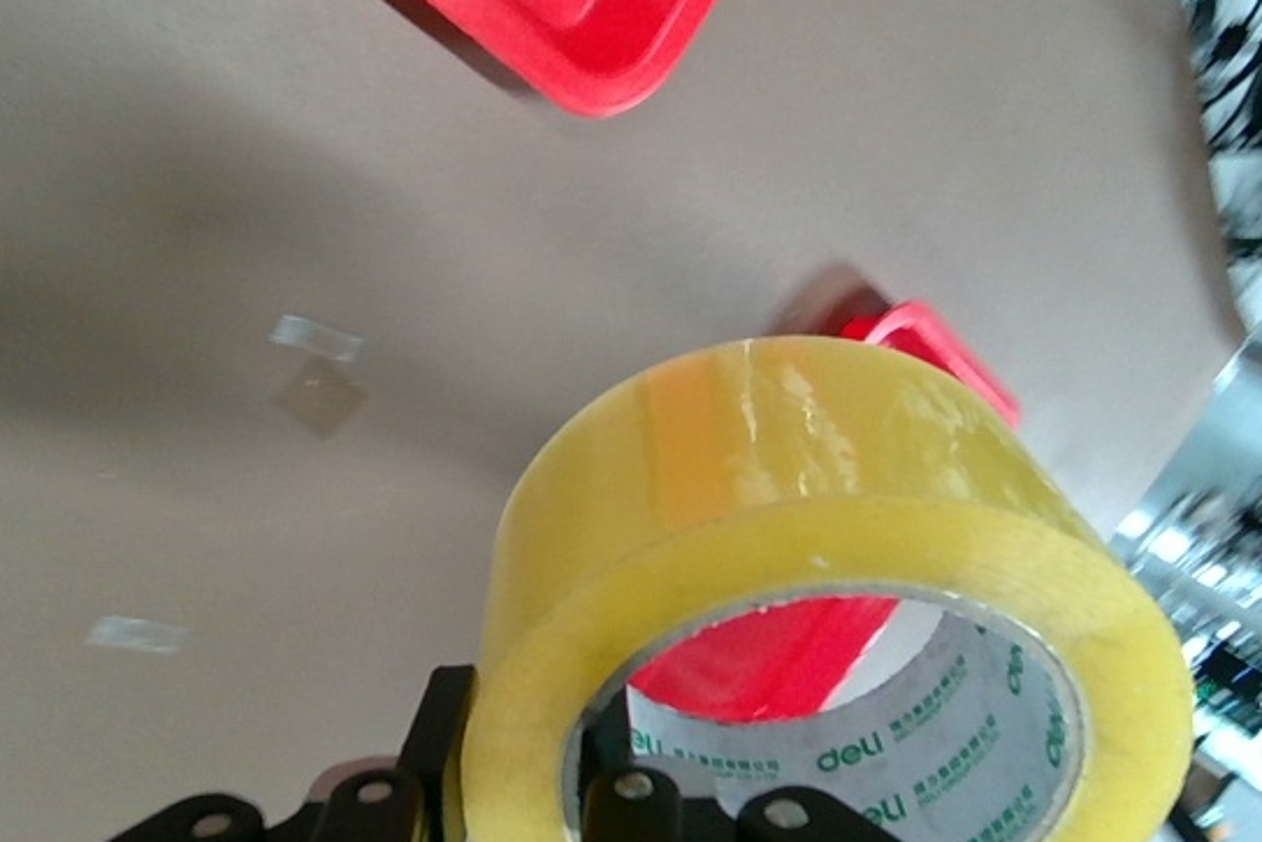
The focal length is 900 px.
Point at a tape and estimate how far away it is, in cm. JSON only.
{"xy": [771, 472], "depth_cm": 12.3}
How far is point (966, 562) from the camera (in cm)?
12.0
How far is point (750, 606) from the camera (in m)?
0.125
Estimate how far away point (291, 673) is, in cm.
39.3
